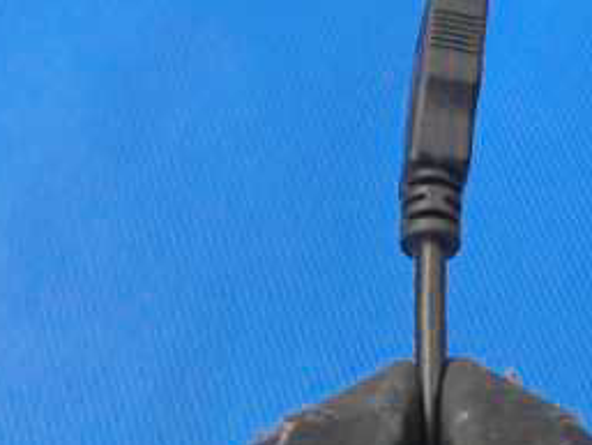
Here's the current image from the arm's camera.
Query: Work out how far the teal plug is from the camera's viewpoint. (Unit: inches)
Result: not in frame
Query: Who's farther from the camera here, the surface at column 496, row 430 or the surface at column 160, row 178?
Result: the surface at column 160, row 178
Query: Point to the plug, then give the depth in inches.
Result: column 445, row 63, 6.7 in
